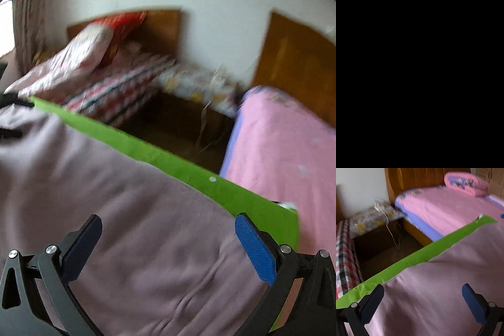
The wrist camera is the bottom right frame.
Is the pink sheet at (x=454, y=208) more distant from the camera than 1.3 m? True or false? false
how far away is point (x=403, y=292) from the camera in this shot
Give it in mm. 146 mm
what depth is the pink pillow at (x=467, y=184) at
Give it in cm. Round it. 86 cm
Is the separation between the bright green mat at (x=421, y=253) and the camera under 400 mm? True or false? true
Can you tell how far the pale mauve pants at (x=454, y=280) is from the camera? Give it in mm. 150 mm
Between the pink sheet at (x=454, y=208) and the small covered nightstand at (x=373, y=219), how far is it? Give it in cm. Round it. 68 cm
